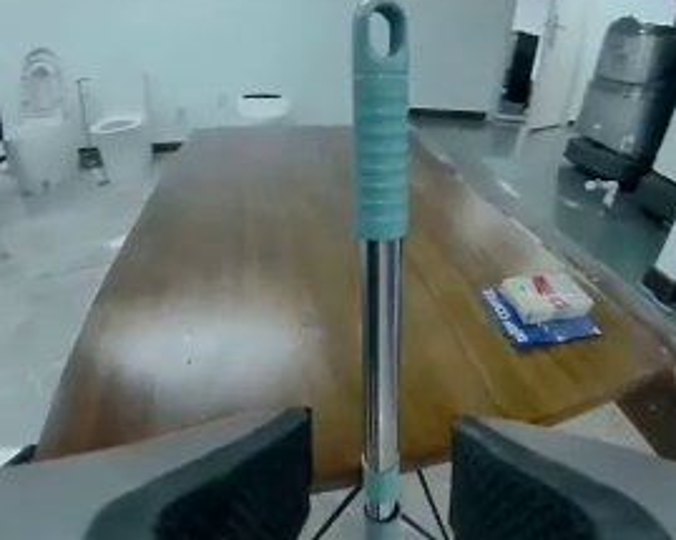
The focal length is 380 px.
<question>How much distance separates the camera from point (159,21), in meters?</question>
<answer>2.438 meters.</answer>
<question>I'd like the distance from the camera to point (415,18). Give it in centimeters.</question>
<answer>274.3 centimeters.</answer>
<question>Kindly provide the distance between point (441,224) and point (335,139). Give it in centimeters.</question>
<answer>48.6 centimeters.</answer>
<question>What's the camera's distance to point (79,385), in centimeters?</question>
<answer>31.2 centimeters.</answer>
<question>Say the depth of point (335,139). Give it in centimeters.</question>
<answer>93.5 centimeters.</answer>
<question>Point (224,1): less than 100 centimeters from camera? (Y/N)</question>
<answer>N.</answer>
